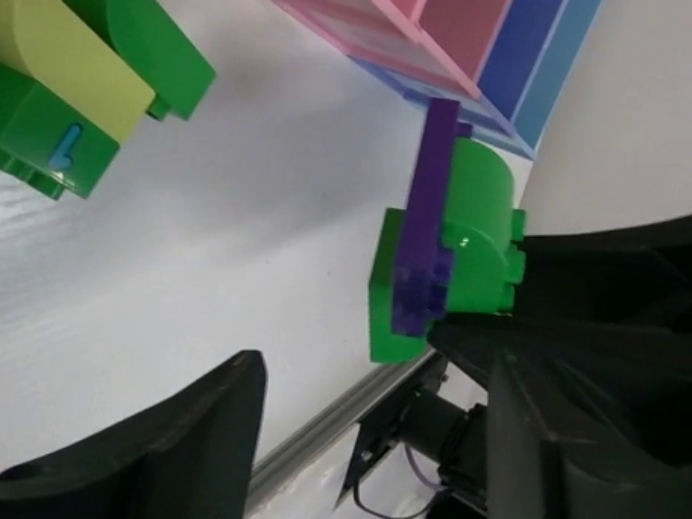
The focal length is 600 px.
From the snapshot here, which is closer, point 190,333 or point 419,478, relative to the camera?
point 190,333

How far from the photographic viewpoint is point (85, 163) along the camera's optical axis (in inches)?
6.80

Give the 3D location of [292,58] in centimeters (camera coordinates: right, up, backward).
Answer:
(-2.4, 9.0, -27.5)

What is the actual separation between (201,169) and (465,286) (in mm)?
137

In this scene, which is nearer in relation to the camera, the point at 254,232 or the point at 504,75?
the point at 254,232

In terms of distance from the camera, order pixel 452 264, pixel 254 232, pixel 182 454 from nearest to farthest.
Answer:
pixel 182 454 → pixel 452 264 → pixel 254 232

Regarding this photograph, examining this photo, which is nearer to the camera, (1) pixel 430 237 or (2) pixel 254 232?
(1) pixel 430 237

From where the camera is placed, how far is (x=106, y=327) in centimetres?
24.6

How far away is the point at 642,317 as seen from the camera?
20.5 centimetres

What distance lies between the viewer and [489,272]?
0.522 feet

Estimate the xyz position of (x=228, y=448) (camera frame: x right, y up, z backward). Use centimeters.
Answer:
(-2.4, -3.9, -12.3)

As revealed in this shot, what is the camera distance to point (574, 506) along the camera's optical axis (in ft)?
0.226

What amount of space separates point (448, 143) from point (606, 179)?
62.6 cm

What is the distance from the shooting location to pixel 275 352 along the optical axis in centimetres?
37.0

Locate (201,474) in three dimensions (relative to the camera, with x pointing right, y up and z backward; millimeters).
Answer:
(-26, -39, -106)

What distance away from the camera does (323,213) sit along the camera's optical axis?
352 millimetres

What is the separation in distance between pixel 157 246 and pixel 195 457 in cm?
16.2

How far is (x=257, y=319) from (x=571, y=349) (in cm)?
20.8

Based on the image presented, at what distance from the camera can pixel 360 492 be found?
63.7 centimetres

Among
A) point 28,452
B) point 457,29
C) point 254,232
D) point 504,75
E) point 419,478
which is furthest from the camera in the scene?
point 419,478

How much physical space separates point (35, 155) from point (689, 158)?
2.250 ft

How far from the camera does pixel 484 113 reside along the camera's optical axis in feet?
0.987

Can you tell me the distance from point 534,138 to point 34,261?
1.030 ft
